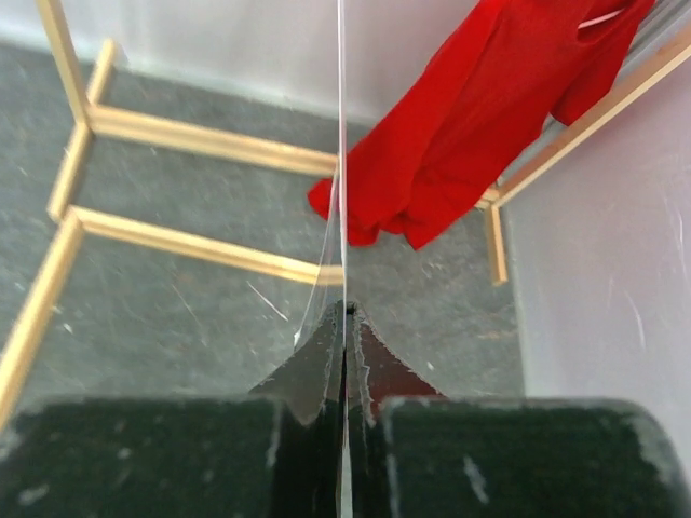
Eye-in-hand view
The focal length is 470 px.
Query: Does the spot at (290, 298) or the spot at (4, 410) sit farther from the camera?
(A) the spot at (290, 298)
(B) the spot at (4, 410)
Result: (A)
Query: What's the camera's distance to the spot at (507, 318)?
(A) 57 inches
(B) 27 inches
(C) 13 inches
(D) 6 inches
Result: (B)
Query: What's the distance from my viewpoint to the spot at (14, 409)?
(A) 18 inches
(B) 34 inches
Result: (A)
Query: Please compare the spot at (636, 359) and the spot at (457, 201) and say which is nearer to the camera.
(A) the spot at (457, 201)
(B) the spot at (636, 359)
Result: (B)
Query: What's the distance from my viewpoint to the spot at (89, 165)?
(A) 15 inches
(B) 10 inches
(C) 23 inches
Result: (C)
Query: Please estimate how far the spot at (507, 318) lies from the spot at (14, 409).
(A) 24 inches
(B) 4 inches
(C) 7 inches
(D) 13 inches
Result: (A)
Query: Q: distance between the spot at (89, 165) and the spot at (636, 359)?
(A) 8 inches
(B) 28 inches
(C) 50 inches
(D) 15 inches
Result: (B)
